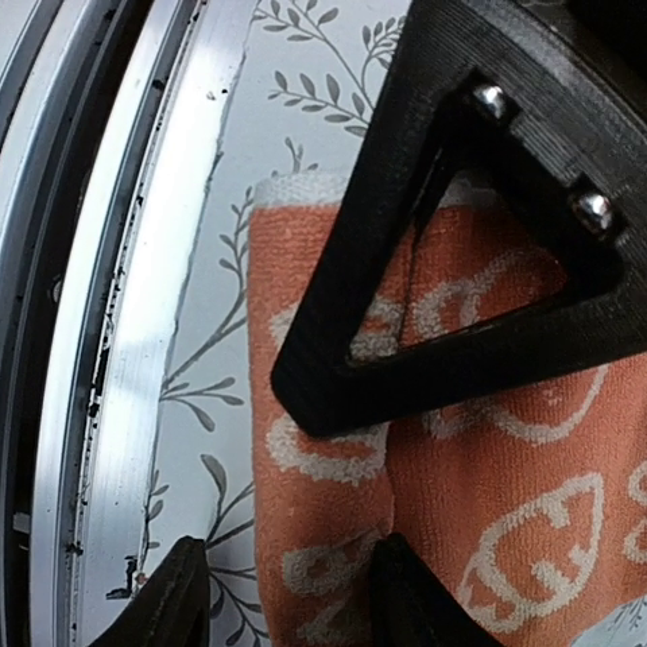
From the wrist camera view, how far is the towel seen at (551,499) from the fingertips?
66 mm
